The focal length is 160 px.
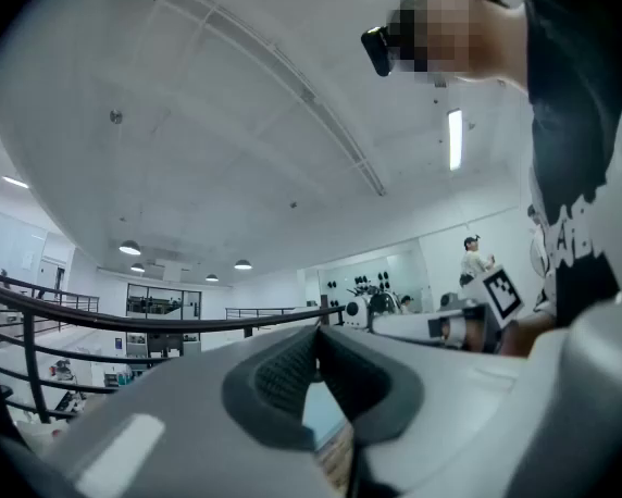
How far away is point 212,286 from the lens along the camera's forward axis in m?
6.446

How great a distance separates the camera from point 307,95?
1641 millimetres

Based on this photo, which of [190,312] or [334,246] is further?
[190,312]

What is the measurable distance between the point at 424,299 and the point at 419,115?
13.945 ft

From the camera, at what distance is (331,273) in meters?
6.335

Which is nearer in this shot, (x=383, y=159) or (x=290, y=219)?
(x=383, y=159)

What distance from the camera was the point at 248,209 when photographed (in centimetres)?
420.5

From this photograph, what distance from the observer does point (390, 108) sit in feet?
5.915

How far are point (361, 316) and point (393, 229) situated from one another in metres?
2.439

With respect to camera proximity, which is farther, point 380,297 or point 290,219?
point 290,219

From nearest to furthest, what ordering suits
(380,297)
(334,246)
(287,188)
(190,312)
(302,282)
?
(380,297) < (287,188) < (334,246) < (302,282) < (190,312)

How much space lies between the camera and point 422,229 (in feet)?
10.302

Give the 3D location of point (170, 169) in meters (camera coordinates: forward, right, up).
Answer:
(2.513, -2.860, 1.595)

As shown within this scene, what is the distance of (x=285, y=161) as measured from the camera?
2907mm

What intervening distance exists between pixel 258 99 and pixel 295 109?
1.796ft

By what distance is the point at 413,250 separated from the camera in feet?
15.715

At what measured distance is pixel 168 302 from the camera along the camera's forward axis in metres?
5.516

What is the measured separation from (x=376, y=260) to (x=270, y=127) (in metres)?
4.995

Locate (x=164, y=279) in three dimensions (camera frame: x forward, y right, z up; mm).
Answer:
(5043, -5606, -1219)

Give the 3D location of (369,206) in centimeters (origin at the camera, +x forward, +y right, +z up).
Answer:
(394.7, 148.4, 109.7)

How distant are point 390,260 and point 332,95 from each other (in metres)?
4.969

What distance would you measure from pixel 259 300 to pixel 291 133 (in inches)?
225.00

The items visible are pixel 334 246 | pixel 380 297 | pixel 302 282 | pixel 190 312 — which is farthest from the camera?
pixel 190 312
